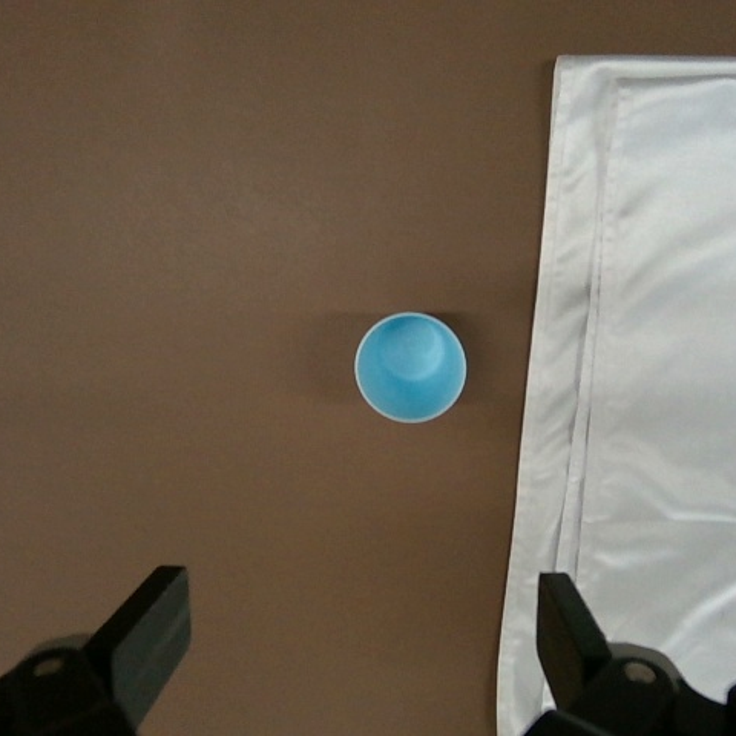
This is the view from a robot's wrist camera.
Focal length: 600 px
**Question:** Which way along the image's horizontal axis does the blue cup at pixel [410, 365] need to go to meet the wrinkled white cloth at pixel [735, 384]? Reply with left or right.
**Answer:** Right

**Question:** So the gripper's too far from the wrinkled white cloth at pixel [735, 384] — which way should it move in the image, up or down?
**Answer:** Up

